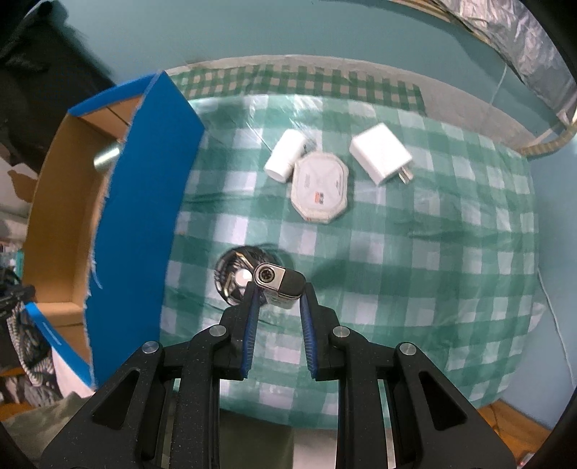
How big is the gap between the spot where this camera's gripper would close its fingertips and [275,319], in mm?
92

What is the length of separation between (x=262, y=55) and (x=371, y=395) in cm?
92.1

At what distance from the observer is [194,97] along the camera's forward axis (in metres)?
0.713

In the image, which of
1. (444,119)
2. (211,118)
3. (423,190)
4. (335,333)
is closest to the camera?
(335,333)

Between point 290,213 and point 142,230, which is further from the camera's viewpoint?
point 290,213

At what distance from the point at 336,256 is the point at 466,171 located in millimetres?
208

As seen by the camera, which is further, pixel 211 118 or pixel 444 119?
pixel 444 119

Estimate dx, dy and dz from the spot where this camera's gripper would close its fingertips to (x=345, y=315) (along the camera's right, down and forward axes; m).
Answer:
(0.063, 0.043, 0.070)

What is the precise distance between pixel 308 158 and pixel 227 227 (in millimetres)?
109

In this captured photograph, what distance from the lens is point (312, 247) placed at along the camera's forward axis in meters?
0.215

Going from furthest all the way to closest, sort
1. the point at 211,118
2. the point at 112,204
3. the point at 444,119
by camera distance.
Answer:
the point at 444,119
the point at 211,118
the point at 112,204

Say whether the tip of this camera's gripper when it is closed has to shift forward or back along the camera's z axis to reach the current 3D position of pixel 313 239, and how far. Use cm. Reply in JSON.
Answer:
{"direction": "forward", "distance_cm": 8.7}

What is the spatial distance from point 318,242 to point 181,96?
21.3 cm

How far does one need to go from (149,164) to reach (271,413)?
287 millimetres

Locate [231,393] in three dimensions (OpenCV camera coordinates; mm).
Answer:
(-54, 179, 198)

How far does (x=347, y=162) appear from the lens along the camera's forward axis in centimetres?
22.5

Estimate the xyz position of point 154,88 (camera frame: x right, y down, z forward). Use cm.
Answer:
(-11.3, -13.1, 14.6)

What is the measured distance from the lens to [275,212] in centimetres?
22.6

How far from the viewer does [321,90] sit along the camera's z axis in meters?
0.624

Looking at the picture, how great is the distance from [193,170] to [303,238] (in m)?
0.153

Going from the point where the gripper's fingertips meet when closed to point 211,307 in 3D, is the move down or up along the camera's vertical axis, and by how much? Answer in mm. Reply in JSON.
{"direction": "down", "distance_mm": 41}

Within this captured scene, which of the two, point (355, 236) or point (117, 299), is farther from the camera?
point (355, 236)

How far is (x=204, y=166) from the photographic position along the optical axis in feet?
0.810

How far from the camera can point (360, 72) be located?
0.601 m

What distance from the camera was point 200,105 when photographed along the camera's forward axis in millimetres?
266

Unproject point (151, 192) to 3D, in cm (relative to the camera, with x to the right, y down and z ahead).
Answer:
(-12.2, -3.9, 18.5)

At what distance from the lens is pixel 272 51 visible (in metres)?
0.605
